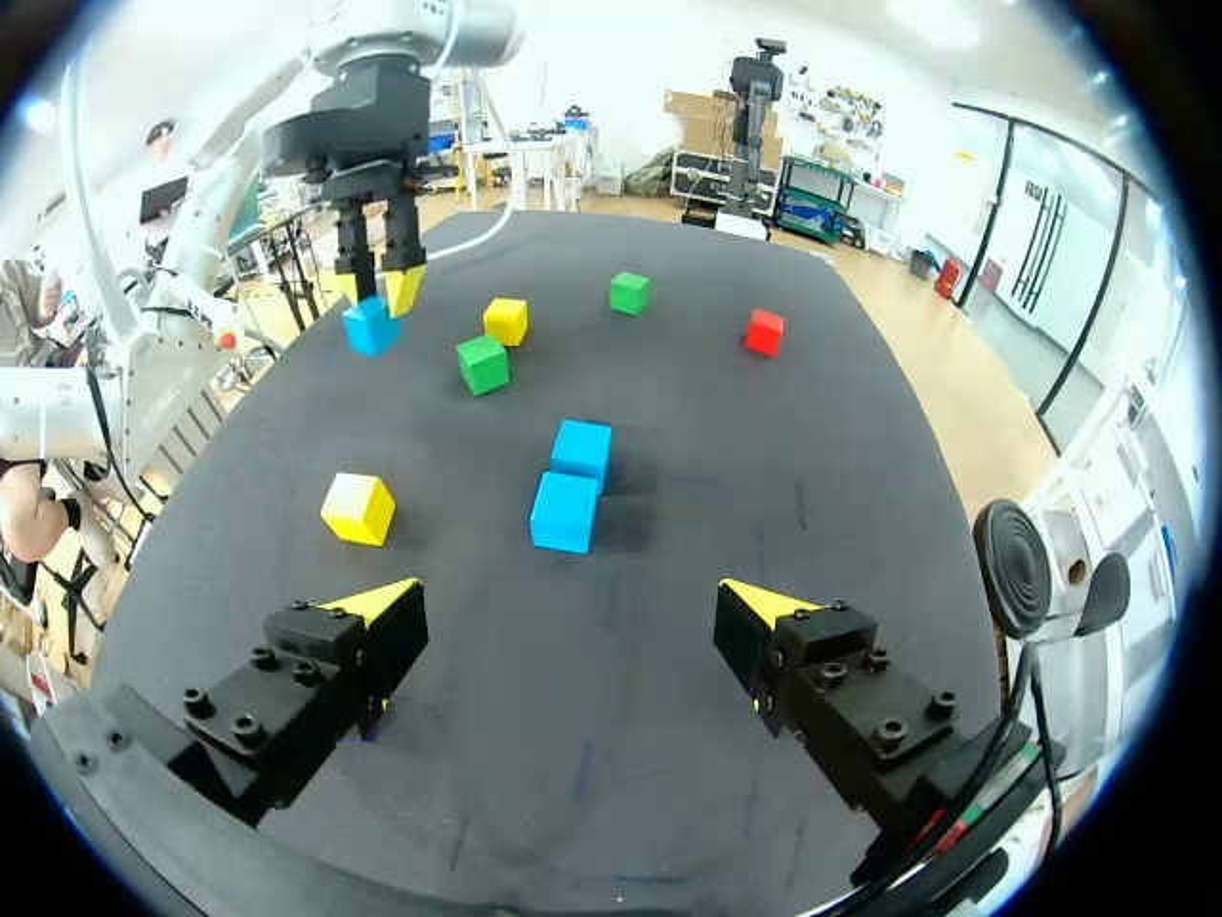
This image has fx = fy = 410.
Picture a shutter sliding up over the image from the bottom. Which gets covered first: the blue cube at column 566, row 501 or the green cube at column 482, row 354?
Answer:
the blue cube
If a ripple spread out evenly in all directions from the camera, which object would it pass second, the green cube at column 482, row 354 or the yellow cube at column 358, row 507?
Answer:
the green cube
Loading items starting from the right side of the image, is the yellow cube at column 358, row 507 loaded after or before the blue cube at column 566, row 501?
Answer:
after
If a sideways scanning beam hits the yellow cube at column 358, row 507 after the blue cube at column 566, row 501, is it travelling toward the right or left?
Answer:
left
